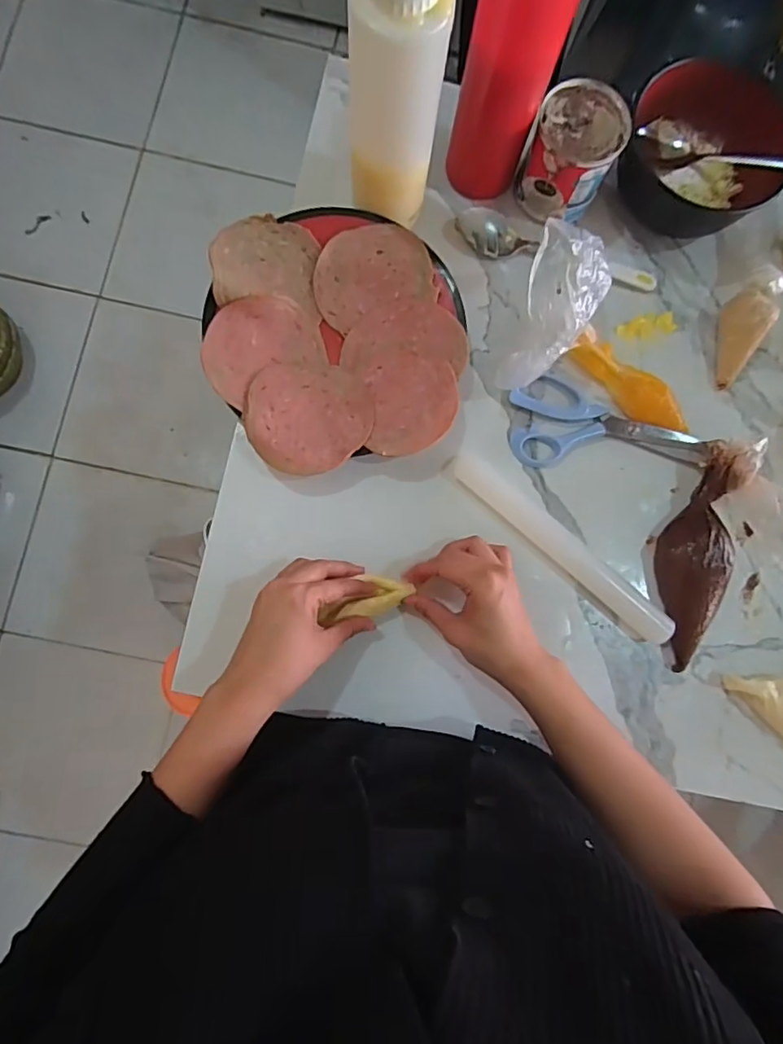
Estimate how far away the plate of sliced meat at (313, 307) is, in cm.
46.5
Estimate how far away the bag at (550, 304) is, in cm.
42.7
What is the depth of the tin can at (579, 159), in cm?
47.1
